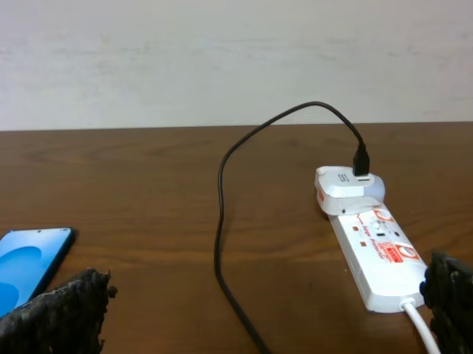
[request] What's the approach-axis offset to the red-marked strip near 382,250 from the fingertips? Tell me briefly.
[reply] 17.3 centimeters more.
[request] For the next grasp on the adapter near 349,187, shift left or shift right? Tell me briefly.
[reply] I'm going with right.
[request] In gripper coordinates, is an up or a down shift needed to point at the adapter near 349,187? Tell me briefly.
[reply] Move down.
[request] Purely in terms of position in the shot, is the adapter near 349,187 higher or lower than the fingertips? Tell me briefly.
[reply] In the shot, the adapter near 349,187 appears higher than the fingertips.
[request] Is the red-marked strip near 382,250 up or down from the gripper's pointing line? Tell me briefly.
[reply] It's down.
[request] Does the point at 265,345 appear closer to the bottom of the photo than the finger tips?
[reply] Yes.
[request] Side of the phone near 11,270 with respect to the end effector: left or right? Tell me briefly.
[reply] I'm going with left.
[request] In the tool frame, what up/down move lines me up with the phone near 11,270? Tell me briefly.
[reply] Shift 13.8 centimeters down.
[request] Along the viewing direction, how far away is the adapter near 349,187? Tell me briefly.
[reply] Depth: 33.6 centimeters.
